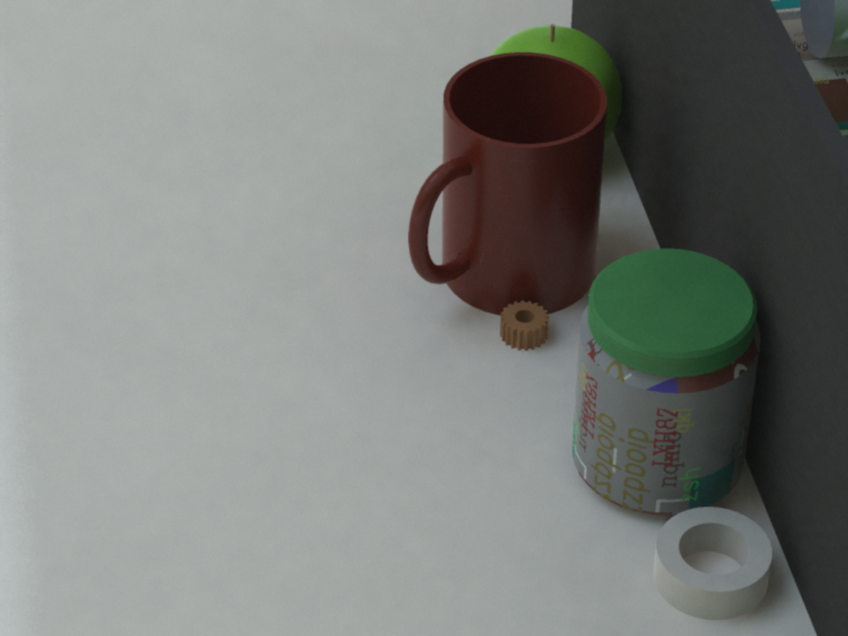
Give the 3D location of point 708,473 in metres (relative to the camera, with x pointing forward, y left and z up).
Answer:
(1.048, -0.132, -0.072)

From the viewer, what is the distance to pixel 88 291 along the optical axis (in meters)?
1.190

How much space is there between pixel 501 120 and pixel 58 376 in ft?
0.870

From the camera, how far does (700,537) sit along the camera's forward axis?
1.043 m

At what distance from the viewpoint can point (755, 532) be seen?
103.3 centimetres

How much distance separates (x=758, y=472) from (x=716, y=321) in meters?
0.098

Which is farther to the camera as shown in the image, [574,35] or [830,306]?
[574,35]

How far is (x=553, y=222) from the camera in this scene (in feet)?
3.727

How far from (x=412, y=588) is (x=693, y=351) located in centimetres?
16.9

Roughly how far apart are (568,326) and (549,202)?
0.076 meters

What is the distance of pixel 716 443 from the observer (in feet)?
3.402

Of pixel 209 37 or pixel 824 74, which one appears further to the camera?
pixel 209 37

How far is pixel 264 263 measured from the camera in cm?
120.7

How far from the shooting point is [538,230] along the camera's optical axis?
1.137 meters

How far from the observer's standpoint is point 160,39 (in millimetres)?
1366

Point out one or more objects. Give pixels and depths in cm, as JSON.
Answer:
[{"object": "jar", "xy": [665, 381], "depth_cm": 100.9}, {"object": "gear", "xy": [524, 325], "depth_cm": 115.0}]

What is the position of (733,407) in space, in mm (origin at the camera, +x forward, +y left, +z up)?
(1029, -141, -41)

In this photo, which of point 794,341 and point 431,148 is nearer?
point 794,341
